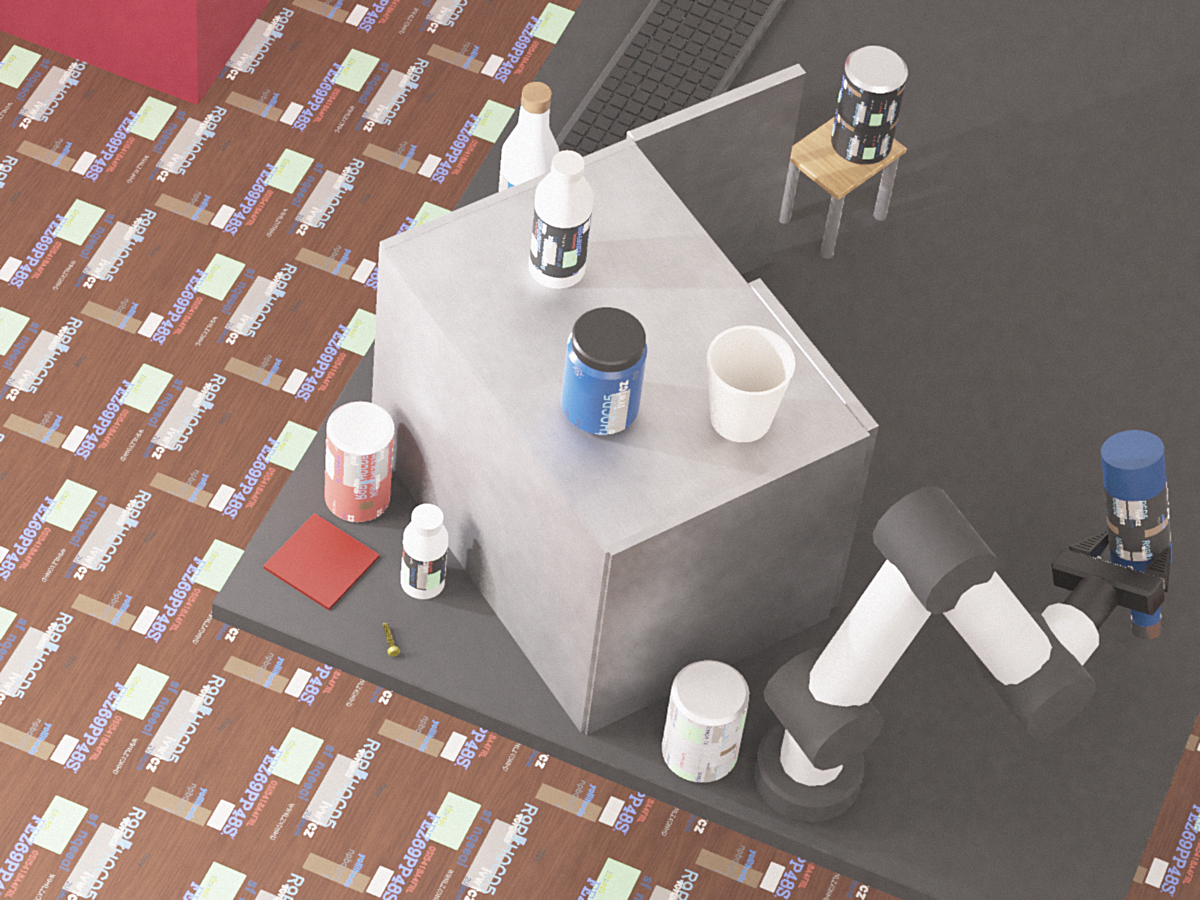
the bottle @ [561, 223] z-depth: 3.5 metres
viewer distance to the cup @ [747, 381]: 3.5 metres
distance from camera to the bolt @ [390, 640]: 3.6 metres
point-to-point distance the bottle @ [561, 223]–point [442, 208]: 1.5 metres
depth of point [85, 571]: 4.5 metres
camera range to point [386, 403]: 3.7 metres
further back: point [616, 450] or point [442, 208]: point [442, 208]
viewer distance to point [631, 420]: 3.4 metres
